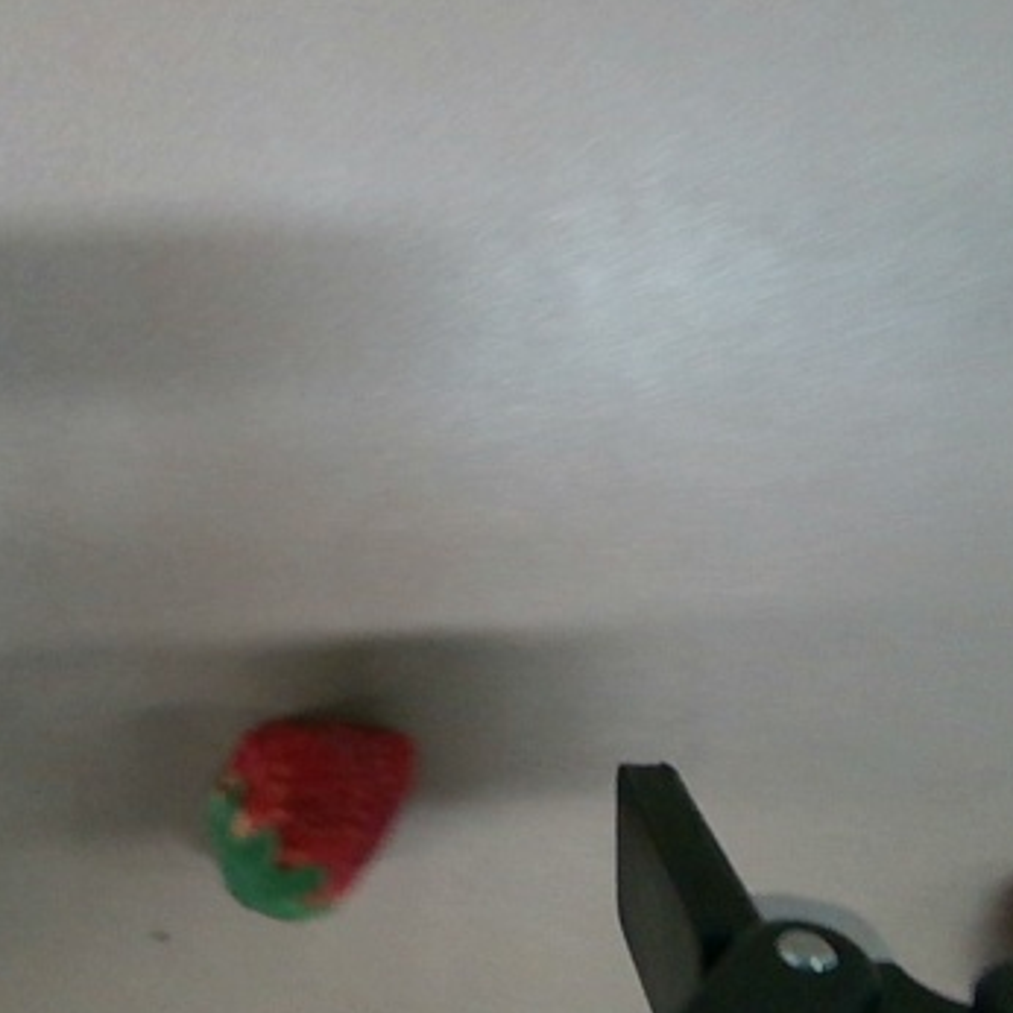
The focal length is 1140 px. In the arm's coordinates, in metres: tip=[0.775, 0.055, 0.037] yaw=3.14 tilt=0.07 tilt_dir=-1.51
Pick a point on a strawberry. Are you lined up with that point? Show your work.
Strawberry: pixel (308, 794)
Where the gripper would land: (298, 691)
Offset right in the image ≈ 0.002 m
Offset up in the image ≈ -0.011 m
Image right, in the arm's axes = (cos(yaw), sin(yaw)) = (cos(3.14), sin(3.14)) = (-1.000, 0.002)
Image up, in the arm's axes = (-sin(yaw), cos(yaw)) = (-0.002, -1.000)
Move = offset right * image right + offset up * image up = 0.002 * (-1.000, 0.002) + (-0.011) * (-0.002, -1.000) = (-0.002, 0.011) m
Target = tip + move = (0.775, 0.055) + (-0.002, 0.011) = (0.773, 0.066) m
Length of the move = sqrt((-0.002)^2 + 0.011^2) = 0.011 m
Lined up (within 0.02 m)? 0.011 < 0.02, so yes
